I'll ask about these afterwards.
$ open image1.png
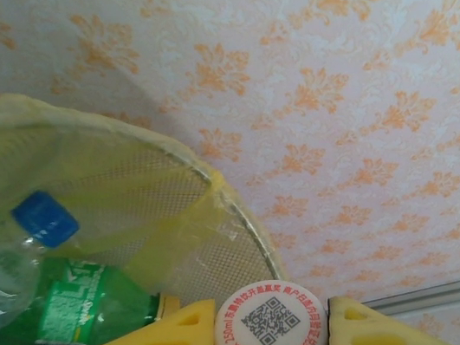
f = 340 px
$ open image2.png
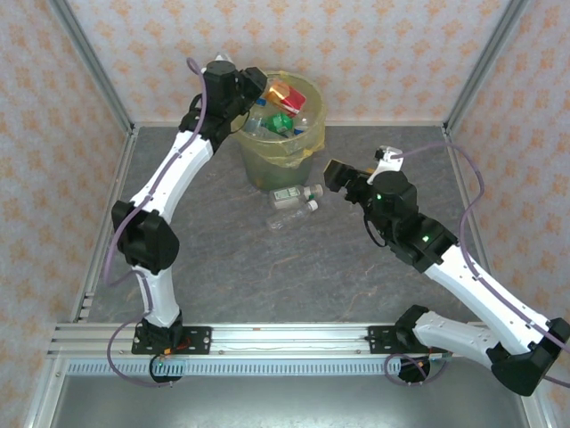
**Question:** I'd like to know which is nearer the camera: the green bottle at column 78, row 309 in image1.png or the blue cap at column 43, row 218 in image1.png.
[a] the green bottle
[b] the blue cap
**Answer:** b

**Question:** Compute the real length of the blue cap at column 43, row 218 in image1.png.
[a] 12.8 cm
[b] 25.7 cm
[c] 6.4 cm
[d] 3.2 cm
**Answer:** d

